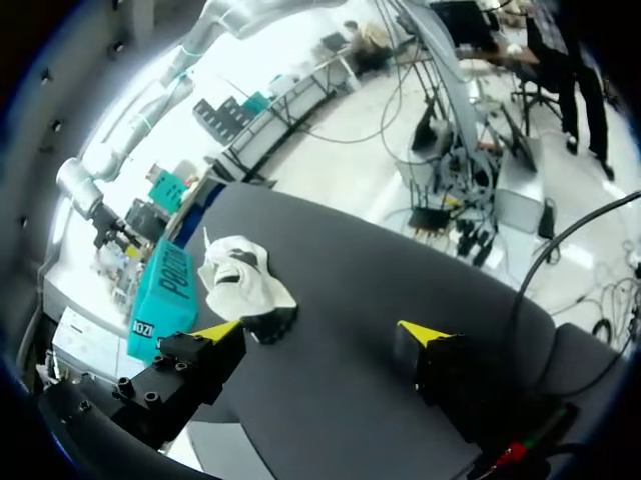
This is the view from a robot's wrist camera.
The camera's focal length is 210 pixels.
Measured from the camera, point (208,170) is 226.4 centimetres away.
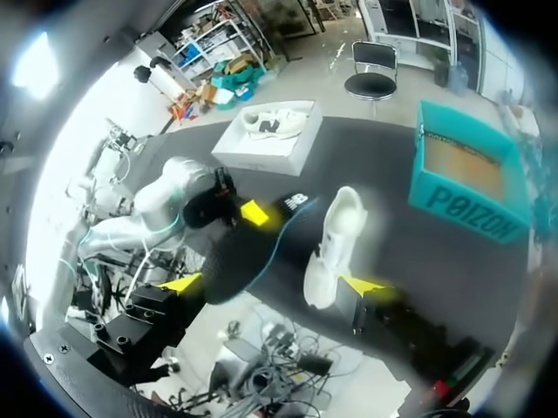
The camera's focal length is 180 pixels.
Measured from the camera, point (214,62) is 268.1 centimetres away.
